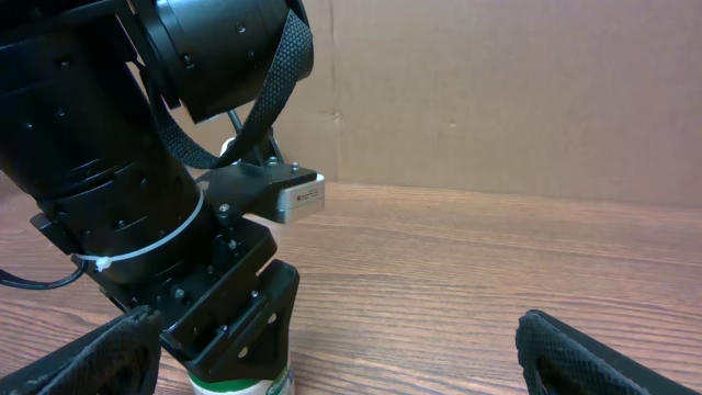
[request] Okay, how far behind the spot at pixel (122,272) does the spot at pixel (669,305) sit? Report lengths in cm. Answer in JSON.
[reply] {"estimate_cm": 20.3}
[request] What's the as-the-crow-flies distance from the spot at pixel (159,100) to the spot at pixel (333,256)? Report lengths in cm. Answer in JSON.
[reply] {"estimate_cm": 32.6}
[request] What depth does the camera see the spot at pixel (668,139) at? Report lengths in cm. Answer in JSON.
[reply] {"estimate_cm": 50.9}
